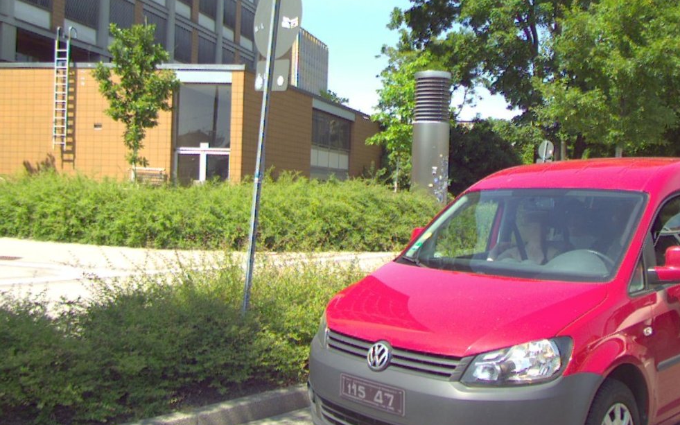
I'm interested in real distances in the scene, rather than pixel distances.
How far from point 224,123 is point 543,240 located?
23028 mm

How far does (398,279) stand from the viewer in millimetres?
4178

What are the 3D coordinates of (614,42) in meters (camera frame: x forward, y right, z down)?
(10.99, 4.21, -2.52)

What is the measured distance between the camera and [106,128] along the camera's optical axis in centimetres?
2291

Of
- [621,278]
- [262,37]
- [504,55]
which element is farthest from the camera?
[504,55]

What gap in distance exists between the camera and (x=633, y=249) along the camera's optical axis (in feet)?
12.9

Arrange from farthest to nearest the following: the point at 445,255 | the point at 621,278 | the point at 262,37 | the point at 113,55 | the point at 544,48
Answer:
the point at 113,55
the point at 544,48
the point at 262,37
the point at 445,255
the point at 621,278

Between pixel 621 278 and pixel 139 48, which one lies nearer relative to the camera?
pixel 621 278

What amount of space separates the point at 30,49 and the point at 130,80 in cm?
1832

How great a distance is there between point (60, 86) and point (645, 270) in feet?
74.6

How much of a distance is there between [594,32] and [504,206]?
20.7 ft

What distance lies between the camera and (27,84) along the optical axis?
76.3 feet

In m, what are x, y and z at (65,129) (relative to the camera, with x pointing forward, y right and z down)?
(22.86, -9.44, -2.73)

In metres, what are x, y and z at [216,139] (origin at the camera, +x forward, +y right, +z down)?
(26.51, -4.84, -2.72)

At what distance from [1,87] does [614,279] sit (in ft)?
79.8

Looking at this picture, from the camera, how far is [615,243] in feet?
15.4

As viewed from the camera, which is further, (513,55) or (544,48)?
(513,55)

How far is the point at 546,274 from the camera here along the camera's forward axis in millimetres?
3923

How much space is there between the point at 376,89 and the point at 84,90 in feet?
32.7

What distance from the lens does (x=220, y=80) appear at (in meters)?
22.2

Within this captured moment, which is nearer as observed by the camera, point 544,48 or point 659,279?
point 659,279

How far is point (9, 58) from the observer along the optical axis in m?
27.5

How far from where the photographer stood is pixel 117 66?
53.5ft
